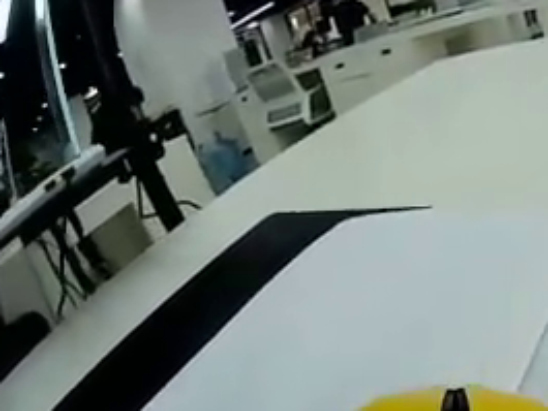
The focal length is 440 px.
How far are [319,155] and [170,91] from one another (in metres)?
4.291

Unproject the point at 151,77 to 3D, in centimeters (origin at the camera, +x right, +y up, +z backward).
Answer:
(-142.9, 134.1, -457.7)

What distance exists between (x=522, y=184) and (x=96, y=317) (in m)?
0.402

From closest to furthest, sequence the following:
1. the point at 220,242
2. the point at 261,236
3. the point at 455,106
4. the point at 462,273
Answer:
1. the point at 462,273
2. the point at 261,236
3. the point at 220,242
4. the point at 455,106

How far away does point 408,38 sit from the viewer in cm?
232.6

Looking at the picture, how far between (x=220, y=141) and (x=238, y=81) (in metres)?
0.802

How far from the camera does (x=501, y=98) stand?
17.36 inches

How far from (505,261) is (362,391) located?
87 millimetres

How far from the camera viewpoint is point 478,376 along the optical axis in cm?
12.7

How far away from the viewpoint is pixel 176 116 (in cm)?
456.6

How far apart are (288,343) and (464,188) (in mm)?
162

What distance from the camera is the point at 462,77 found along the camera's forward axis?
642 mm

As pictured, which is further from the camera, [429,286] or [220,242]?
[220,242]

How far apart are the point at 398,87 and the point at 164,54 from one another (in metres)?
4.158

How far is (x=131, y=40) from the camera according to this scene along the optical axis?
4.584 meters

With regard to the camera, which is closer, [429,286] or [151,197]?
[429,286]

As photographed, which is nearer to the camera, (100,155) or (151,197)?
(100,155)

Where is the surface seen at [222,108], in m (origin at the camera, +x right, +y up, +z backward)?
(-0.573, 0.972, -4.452)

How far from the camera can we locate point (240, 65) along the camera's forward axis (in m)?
3.803

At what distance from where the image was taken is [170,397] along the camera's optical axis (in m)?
0.222

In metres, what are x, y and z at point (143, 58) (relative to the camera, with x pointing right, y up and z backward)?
(-1.551, 1.542, -4.541)

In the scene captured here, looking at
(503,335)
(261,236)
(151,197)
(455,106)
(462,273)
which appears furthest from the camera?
(151,197)

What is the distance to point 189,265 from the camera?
40.7 centimetres
